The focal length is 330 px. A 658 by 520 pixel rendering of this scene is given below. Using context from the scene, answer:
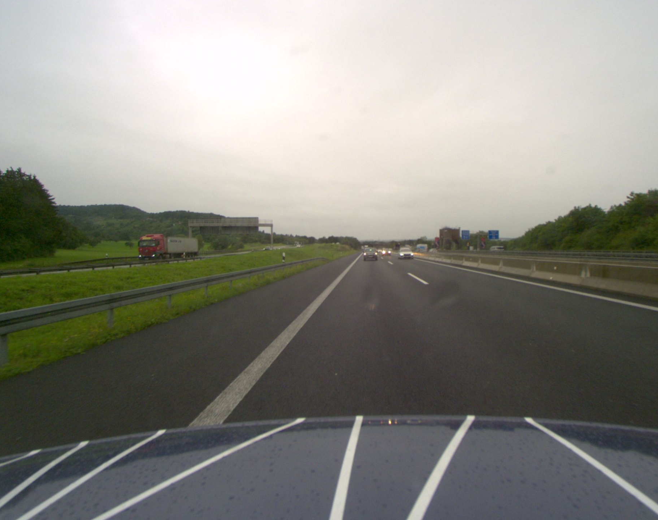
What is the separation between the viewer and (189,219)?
8291cm

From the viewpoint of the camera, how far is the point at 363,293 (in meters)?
12.2

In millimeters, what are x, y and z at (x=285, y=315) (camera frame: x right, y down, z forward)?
(-1039, 1411, 8653)

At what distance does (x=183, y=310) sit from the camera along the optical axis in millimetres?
9527

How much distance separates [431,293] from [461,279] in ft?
17.1

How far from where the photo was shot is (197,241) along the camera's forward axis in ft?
209

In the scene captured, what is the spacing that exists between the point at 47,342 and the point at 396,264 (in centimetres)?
2546

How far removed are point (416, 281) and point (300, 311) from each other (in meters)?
7.79

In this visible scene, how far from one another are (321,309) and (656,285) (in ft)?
28.7

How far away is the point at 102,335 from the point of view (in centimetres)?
697

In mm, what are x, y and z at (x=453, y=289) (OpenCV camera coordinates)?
(4765, 1108, 11997)

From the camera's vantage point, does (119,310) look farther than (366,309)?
No

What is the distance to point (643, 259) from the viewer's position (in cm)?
2475

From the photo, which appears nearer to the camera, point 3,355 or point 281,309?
point 3,355

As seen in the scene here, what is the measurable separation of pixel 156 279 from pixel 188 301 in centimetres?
515

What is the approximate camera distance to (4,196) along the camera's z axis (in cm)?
5919

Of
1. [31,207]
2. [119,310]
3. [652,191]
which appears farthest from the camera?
[31,207]

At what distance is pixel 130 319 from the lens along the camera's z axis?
8.57 meters

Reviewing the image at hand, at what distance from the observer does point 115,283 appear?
44.0 ft

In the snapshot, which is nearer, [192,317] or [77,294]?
[192,317]

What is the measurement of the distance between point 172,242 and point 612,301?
2209 inches

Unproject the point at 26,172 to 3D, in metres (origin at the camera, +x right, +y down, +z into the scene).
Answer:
(-67.44, -19.76, 81.15)

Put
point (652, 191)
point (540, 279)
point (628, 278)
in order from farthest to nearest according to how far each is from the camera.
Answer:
point (652, 191) → point (540, 279) → point (628, 278)
